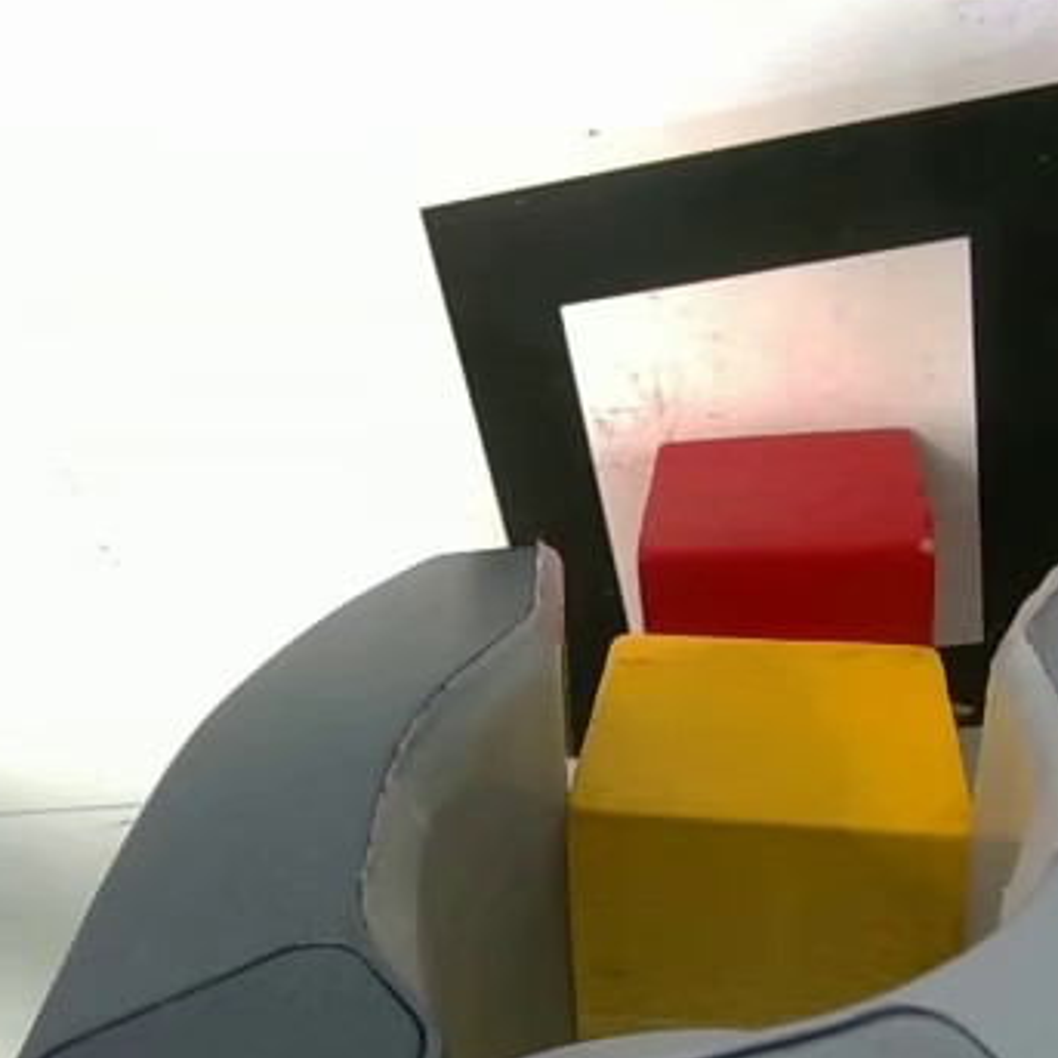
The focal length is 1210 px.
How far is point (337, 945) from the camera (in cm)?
7.5
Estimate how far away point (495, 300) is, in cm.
19.0
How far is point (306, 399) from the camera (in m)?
0.204
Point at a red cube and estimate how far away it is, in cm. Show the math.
Location: (794, 532)
Edge pixels: (643, 536), (929, 536)
Size in pixels = 929 − 643 = 286 px
Actual size ≈ 3.9 cm
Distance from the camera = focal length × actual size ÷ size in pixels = 1210 × 3.9 ÷ 286 = 16.5 cm
